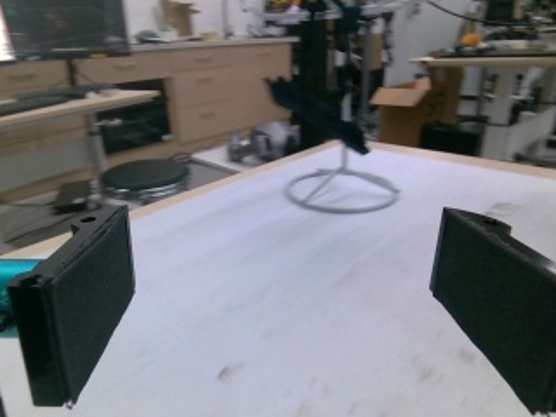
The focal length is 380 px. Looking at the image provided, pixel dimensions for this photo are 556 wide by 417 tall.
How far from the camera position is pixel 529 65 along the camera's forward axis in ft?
5.43

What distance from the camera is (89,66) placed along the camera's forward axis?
225.0 centimetres

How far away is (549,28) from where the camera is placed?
5.611 ft

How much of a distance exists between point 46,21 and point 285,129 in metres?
1.50

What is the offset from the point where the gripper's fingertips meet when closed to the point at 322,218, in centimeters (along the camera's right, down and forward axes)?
(4.7, 0.3, 30.0)

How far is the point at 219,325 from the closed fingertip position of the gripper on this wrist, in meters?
0.17

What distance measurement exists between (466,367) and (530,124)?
89.74 inches

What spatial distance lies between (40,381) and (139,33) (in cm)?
307.0

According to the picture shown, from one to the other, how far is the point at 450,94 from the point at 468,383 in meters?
2.44

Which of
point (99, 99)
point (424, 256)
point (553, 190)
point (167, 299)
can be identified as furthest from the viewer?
point (99, 99)

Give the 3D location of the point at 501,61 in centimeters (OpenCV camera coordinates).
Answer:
(94.9, -62.8, 169.2)

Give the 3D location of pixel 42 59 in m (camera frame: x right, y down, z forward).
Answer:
(-1.014, -0.641, 1.531)

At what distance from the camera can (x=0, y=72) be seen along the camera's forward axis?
191.7 centimetres

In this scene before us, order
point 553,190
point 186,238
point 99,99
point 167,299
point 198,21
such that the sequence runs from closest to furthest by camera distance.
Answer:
point 167,299, point 186,238, point 553,190, point 99,99, point 198,21

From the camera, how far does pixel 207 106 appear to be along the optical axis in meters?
2.98

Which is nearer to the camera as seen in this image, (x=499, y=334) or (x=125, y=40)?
(x=499, y=334)

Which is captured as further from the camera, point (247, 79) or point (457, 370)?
point (247, 79)

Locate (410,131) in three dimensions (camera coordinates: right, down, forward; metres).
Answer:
(0.747, -0.439, 2.211)

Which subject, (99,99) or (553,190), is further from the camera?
(99,99)

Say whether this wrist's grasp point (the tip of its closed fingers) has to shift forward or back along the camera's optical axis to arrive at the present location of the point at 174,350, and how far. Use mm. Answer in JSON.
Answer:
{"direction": "forward", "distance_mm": 124}

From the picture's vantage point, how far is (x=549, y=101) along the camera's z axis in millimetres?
2384

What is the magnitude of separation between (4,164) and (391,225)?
168.8 cm

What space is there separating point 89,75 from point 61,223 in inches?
39.15

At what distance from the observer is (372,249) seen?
1.161 feet

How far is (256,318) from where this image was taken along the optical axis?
266 mm

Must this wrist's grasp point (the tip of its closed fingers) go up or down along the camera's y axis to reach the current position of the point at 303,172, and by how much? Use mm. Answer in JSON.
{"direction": "up", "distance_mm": 59}

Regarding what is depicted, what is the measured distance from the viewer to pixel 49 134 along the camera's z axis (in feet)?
7.14
